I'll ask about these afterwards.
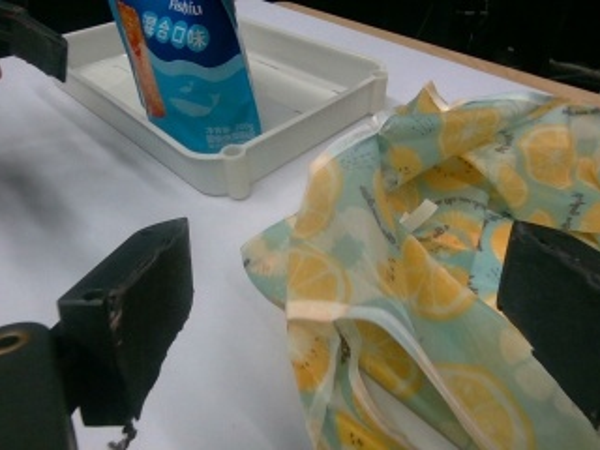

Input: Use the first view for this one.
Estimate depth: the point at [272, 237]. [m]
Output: 0.22 m
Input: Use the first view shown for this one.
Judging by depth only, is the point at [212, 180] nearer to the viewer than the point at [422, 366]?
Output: no
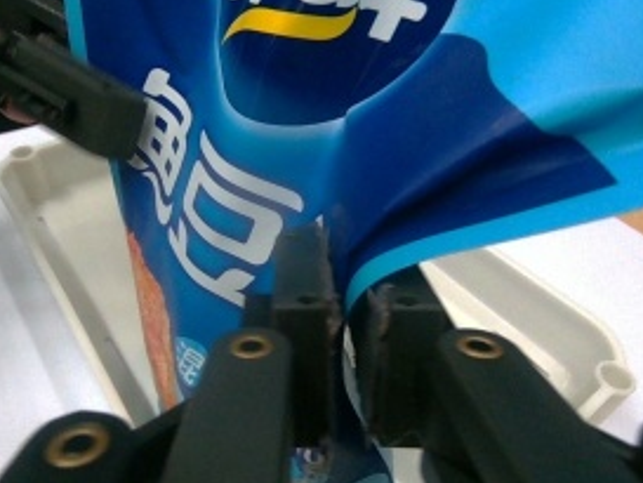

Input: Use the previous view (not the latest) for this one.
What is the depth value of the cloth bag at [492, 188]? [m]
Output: 0.25 m
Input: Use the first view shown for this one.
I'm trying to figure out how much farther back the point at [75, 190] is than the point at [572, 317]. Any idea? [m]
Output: 0.23 m
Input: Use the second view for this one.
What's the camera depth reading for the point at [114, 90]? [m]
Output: 0.13 m
